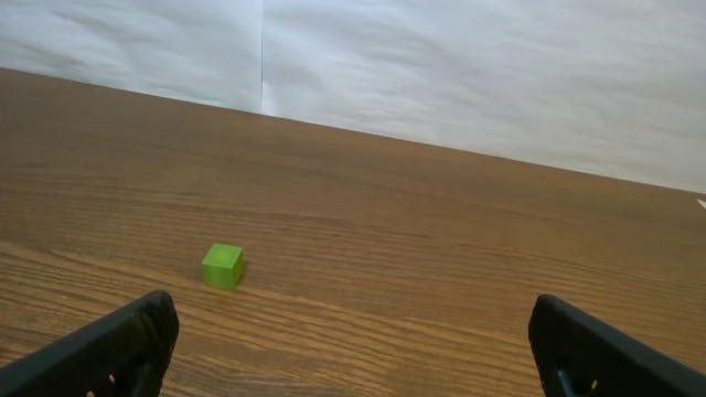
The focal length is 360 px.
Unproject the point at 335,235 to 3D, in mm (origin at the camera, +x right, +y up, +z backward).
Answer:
(-17, -36, -394)

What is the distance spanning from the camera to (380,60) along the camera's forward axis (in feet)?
1.875

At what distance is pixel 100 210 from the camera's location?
1.231ft

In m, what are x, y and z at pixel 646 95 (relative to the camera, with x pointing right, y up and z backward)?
(0.455, 0.165, -0.552)

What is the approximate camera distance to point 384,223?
1.393 feet

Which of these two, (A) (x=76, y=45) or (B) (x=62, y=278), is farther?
(A) (x=76, y=45)

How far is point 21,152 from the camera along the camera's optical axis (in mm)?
441

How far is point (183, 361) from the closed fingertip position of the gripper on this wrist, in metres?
0.209

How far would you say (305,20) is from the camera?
1.813ft

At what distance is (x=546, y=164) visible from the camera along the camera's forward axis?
25.01 inches

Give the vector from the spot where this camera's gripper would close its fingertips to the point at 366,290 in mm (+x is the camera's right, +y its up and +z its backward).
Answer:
(14, -50, -232)

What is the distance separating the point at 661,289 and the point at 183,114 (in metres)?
0.697

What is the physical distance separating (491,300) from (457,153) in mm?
334

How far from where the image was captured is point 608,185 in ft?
1.976

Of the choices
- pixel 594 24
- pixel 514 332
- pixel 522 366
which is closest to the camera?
pixel 522 366

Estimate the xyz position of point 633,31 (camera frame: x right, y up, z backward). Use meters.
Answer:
(0.399, 0.242, -0.507)

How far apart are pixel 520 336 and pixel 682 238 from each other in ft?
1.193

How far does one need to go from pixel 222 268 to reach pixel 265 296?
4.3 centimetres

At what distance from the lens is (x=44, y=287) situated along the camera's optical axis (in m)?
0.286

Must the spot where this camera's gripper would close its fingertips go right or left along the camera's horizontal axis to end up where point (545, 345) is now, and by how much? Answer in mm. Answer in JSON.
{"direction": "right", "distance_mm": 49}

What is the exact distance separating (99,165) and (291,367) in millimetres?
362

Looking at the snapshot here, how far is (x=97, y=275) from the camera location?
30.3 cm

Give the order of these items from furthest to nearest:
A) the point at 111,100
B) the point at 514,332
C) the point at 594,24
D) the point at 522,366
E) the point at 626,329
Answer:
the point at 111,100
the point at 594,24
the point at 626,329
the point at 514,332
the point at 522,366

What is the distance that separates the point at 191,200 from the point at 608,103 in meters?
0.627

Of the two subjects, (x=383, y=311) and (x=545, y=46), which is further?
(x=545, y=46)

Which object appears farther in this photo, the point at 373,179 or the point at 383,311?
the point at 373,179

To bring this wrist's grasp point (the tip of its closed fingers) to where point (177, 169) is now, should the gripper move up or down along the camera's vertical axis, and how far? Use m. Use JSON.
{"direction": "up", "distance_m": 0.073}
